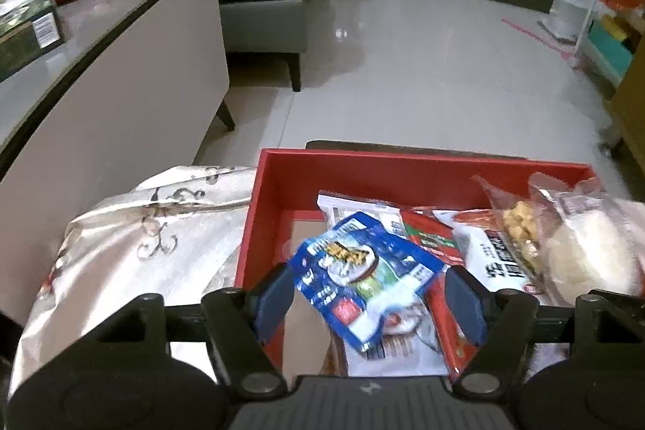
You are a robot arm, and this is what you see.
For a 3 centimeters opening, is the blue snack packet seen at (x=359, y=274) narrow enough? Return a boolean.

false

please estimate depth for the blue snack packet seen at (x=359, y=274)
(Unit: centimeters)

Along the camera's viewing axis, the blue snack packet seen at (x=359, y=274) is 20.0 centimeters out.

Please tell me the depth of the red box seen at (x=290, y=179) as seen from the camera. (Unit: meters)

From the lens, the red box seen at (x=290, y=179) is about 0.270 meters away.

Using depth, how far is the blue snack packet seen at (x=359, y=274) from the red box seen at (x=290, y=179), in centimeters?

The blue snack packet seen at (x=359, y=274) and the red box seen at (x=290, y=179) sit about 10.3 centimeters from each other.

